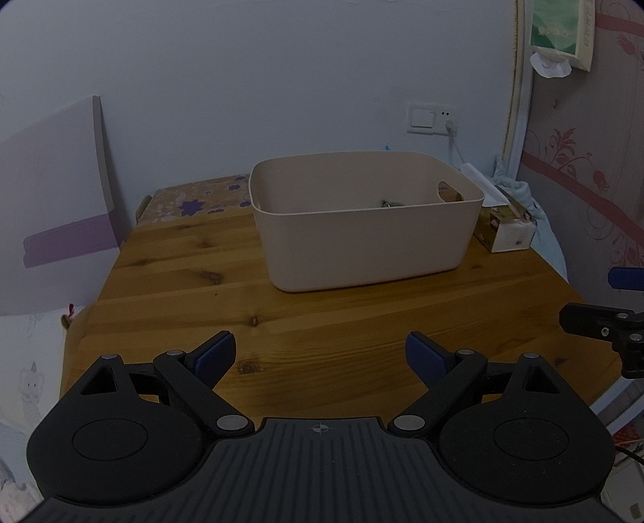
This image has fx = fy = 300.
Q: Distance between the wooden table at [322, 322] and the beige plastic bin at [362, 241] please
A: About 0.102 m
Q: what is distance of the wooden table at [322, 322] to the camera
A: About 0.338 m
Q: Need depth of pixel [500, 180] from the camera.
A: About 0.776 m
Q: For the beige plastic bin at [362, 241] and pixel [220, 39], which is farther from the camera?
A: Pixel [220, 39]
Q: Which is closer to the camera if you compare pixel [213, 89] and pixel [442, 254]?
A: Pixel [442, 254]
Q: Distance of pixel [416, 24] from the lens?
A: About 0.563 m
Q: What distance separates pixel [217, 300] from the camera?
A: About 0.366 m
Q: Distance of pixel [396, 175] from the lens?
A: About 0.495 m
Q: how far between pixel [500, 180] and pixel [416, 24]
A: About 0.517 m
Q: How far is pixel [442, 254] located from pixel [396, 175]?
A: About 0.194 m
